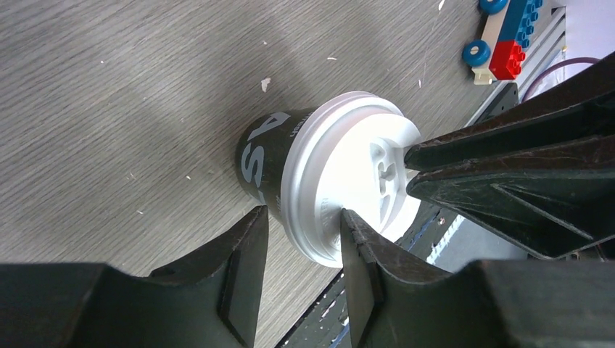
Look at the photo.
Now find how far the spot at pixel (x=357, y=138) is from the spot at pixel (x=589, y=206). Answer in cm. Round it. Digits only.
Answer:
11
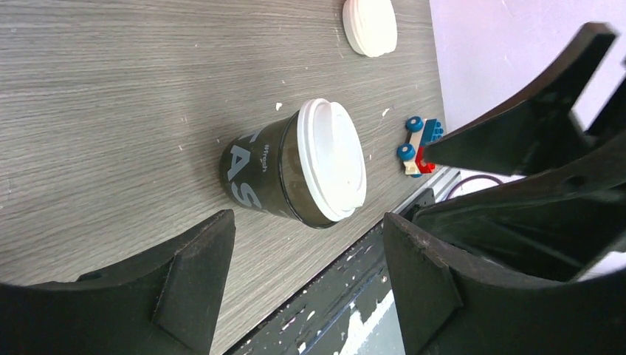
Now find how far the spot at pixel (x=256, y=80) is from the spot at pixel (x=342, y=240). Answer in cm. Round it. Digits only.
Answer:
22
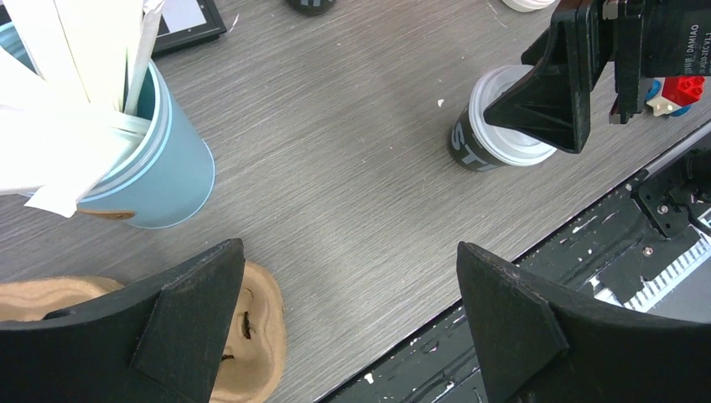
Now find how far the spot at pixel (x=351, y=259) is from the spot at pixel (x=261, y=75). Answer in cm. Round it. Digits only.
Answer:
21
